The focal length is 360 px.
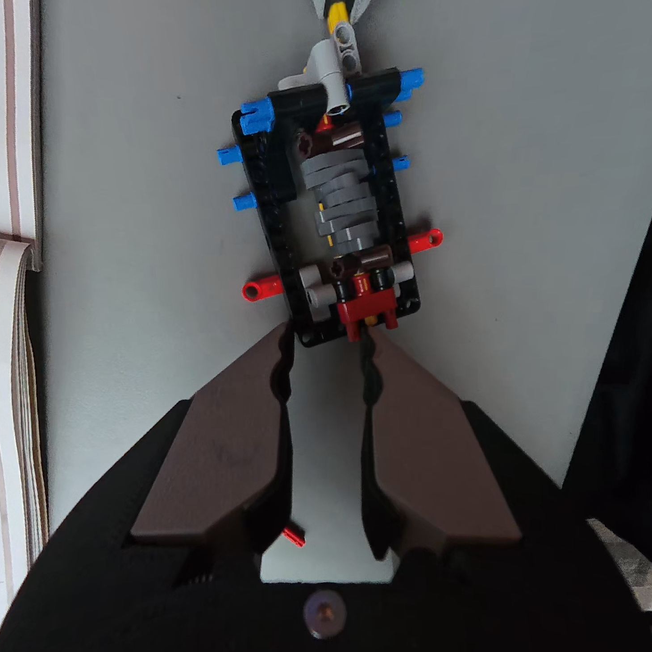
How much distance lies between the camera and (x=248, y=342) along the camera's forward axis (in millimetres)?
152

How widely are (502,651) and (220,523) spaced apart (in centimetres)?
4.7

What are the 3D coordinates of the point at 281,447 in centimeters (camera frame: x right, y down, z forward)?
(-1.0, 2.7, 7.8)

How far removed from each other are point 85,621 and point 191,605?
0.02 meters

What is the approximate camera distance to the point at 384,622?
4.5 centimetres

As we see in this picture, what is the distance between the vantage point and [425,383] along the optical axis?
3.90 inches

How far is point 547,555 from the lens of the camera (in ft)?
0.18

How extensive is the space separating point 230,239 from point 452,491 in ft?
0.39

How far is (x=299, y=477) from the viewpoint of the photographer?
0.538 feet

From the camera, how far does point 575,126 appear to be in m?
0.18

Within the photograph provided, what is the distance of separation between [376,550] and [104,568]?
51 mm

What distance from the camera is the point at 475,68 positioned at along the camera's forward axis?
16.7 cm

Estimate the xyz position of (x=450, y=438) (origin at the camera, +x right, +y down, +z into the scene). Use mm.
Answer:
(29, 26, 81)

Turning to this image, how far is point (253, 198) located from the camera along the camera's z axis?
0.14 meters

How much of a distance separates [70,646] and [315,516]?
136 millimetres

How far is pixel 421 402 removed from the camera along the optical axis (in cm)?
9.2

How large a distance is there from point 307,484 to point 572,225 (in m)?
0.19

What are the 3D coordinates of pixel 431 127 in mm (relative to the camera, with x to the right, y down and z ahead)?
(46, -85, 165)
